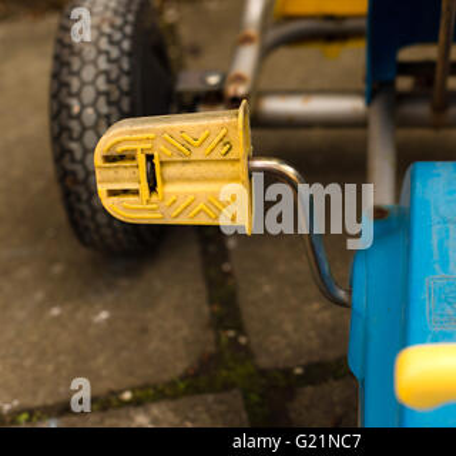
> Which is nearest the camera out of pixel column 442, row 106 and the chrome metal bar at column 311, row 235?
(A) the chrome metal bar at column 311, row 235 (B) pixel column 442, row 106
A
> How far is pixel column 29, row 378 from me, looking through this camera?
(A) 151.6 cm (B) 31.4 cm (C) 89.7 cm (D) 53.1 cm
C
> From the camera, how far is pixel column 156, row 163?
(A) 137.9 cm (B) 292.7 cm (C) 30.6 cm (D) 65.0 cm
D
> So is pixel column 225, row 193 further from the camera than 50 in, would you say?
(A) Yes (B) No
B
